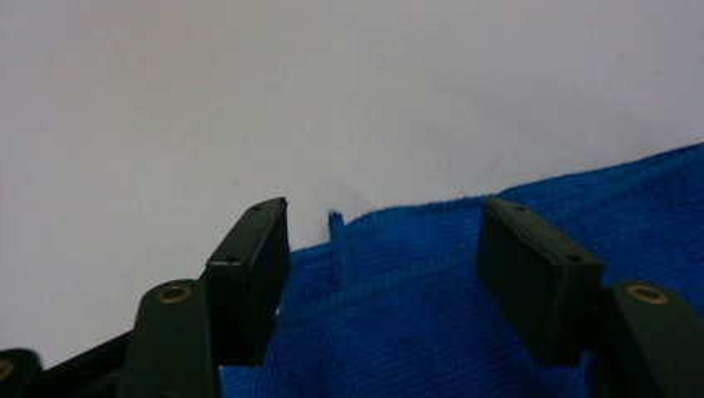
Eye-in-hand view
* **the blue cloth @ column 465, row 330 z distance from camera:** 9 centimetres
* **the surface at column 405, row 317 distance from lens:** 10 centimetres
* **the surface at column 633, row 171 camera depth:** 11 centimetres
* **the surface at column 258, row 186 → the blue cloth @ column 465, row 330 length:** 10 centimetres
* **camera depth of the surface at column 357, row 287:** 10 centimetres
* **range the surface at column 218, row 83 to the surface at column 405, row 317:** 14 centimetres
* **the surface at column 218, row 83 depth value:** 18 centimetres
